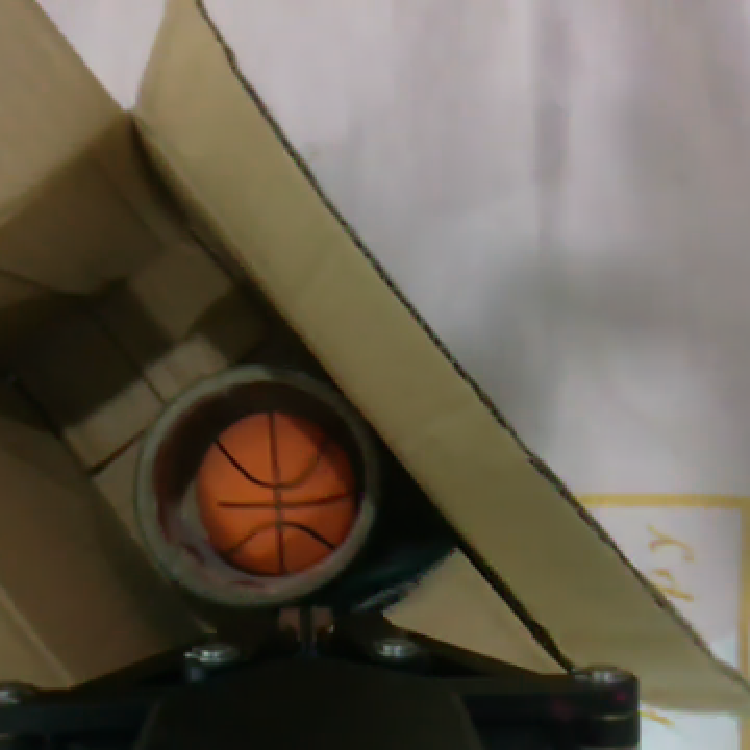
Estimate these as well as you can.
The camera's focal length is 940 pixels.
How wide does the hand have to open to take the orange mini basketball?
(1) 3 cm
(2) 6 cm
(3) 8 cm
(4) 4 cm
2
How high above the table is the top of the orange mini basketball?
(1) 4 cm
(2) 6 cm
2
